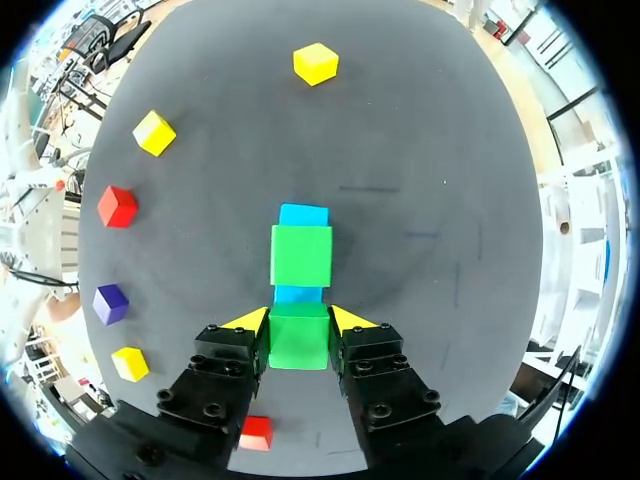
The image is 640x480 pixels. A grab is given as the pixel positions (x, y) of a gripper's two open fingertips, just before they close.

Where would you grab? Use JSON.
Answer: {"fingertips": [[260, 254], [343, 255]]}

